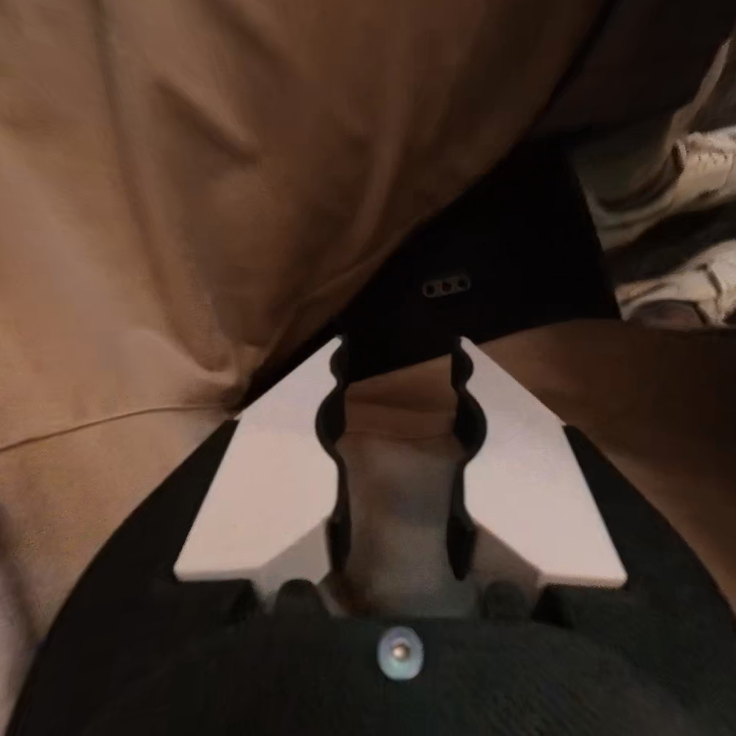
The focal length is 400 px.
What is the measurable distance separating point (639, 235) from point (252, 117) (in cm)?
72.1

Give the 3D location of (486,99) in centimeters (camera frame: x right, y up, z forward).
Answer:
(4.7, 10.4, 15.4)

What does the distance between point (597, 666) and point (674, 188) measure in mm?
698

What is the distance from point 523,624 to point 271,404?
0.232ft

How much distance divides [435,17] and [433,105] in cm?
2.4

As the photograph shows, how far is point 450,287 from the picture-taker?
19.5 cm

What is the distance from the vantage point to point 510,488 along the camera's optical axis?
0.243 feet

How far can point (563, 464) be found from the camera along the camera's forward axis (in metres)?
0.078

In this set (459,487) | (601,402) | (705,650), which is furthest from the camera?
(601,402)

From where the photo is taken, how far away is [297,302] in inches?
7.11

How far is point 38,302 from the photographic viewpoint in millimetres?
124

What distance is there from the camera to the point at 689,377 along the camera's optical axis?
127mm

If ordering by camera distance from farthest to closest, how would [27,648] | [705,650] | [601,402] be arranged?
[601,402], [27,648], [705,650]

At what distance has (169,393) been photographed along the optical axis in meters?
0.140

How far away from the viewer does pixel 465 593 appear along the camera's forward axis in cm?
11.4

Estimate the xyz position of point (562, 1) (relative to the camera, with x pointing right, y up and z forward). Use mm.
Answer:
(69, 129, 138)

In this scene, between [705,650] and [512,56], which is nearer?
[705,650]

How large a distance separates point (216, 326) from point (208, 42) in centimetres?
8.7

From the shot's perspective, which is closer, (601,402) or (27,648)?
(27,648)

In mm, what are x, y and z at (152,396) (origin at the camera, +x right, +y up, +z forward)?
(-68, -10, 135)

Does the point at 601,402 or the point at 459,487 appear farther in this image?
the point at 601,402

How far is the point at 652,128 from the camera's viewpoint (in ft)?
1.217

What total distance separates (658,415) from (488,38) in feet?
0.470
